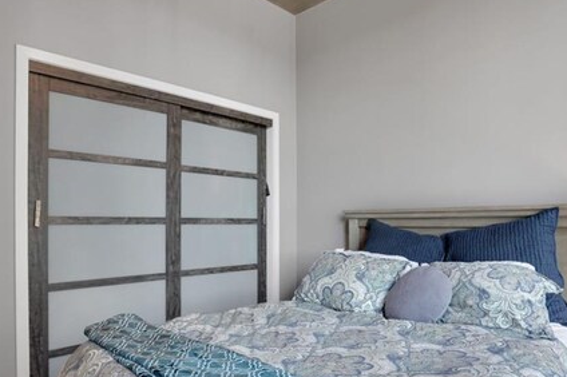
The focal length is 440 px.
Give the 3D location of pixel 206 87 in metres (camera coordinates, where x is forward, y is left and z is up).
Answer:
(3.18, 0.54, 0.70)

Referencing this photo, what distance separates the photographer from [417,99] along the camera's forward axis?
3021mm

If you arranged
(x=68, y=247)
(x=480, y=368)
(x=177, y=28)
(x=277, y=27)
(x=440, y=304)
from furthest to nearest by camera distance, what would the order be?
(x=277, y=27) → (x=177, y=28) → (x=68, y=247) → (x=440, y=304) → (x=480, y=368)

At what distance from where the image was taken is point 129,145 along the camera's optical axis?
2748mm

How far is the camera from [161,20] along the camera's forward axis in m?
2.95

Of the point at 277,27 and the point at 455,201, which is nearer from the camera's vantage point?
the point at 455,201

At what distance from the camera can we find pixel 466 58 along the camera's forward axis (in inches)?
111

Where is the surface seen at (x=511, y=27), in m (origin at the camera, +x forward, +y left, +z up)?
(2.64, -1.32, 0.92)

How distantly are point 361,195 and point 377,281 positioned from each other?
109 centimetres

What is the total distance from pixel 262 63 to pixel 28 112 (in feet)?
5.94

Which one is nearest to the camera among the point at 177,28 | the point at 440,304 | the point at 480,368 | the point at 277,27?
the point at 480,368

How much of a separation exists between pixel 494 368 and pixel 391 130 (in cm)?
206

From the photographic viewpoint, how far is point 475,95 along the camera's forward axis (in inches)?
109

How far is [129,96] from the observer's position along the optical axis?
2776 mm

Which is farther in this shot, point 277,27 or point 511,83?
point 277,27

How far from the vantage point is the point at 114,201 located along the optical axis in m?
2.66

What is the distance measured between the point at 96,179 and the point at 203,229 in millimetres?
848

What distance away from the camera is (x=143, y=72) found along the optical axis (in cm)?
282

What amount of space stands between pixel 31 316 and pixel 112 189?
0.83m

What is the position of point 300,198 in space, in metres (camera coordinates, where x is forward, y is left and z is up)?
(3.74, -0.14, -0.09)

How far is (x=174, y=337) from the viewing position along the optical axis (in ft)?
5.35

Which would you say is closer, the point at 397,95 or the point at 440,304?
the point at 440,304

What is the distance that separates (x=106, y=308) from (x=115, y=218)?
21.2 inches
